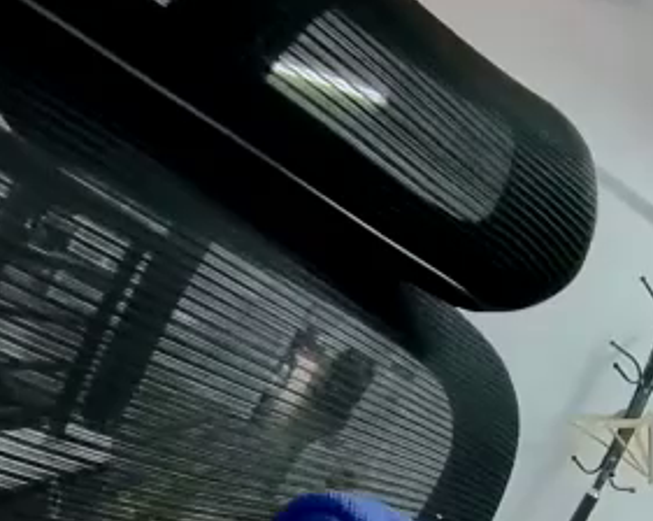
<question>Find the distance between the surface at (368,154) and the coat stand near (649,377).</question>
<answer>126.1 centimetres.</answer>
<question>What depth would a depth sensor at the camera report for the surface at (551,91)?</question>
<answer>141.8 centimetres.</answer>
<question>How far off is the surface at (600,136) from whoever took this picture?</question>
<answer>131.8 centimetres.</answer>
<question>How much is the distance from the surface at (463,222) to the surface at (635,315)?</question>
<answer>148.7 centimetres.</answer>
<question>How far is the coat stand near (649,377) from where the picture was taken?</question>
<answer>81.5 centimetres.</answer>
